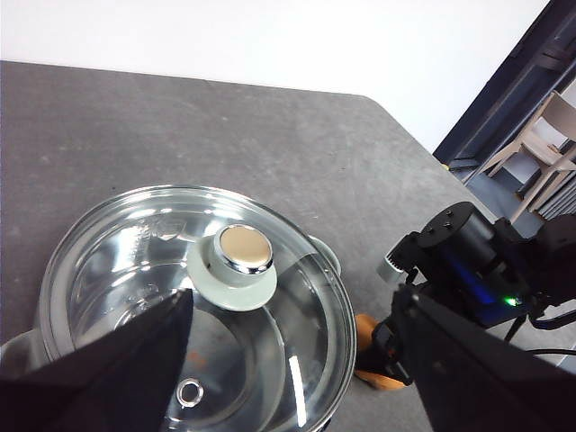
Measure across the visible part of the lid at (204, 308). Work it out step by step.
Actual size ≈ 23.3 cm
Endpoints: (40, 308), (350, 308)
Size in pixels = 350 − 40 = 310 px
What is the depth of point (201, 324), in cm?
42.9
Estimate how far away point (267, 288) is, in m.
0.296
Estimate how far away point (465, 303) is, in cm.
36.9
